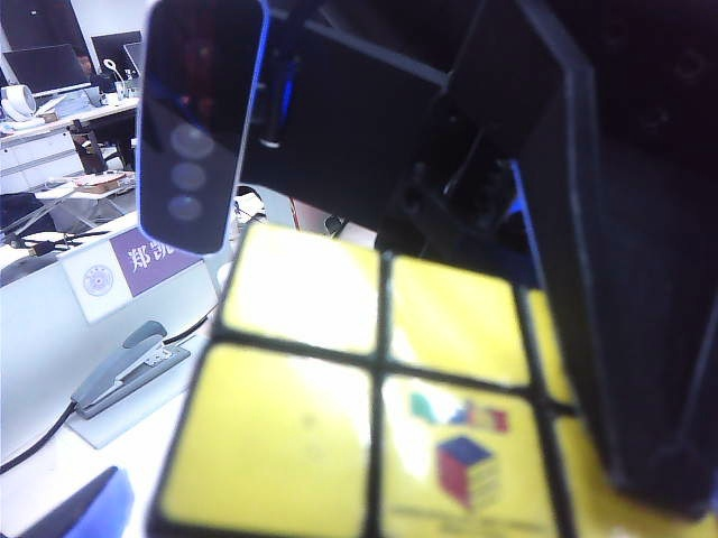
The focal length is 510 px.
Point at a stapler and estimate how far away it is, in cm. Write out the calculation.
Pixel: (143, 358)
Edge pixels: (113, 352), (137, 388)
Apparent size = sqrt((137 - 113)**2 + (388 - 352)**2) = 43 px
True size ~ 4.9 cm
Depth = focal length * true size / apparent size = 510 * 4.9 / 43 = 58.1 cm
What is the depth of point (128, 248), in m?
0.617
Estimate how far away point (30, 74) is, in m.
4.056
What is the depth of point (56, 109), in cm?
410.9
